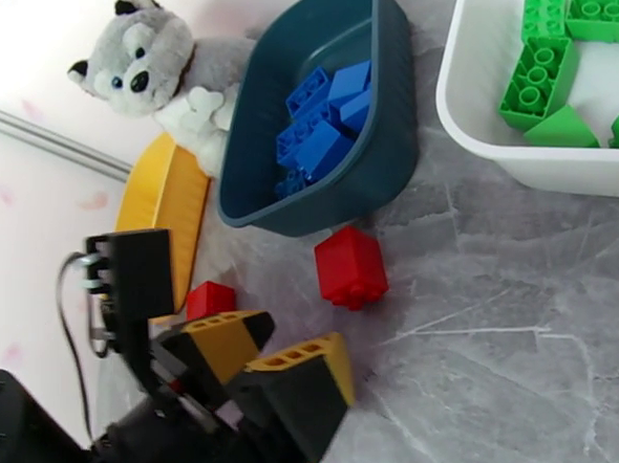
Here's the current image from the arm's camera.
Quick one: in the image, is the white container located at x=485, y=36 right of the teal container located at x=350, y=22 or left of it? Right.
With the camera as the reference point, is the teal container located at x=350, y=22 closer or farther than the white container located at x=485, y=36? Farther.
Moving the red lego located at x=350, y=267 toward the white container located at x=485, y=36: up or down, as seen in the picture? Up.
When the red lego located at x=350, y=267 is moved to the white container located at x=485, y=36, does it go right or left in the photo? Right.
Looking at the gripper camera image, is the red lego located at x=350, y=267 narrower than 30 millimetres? No.
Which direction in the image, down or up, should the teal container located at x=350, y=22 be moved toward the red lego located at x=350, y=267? Down.
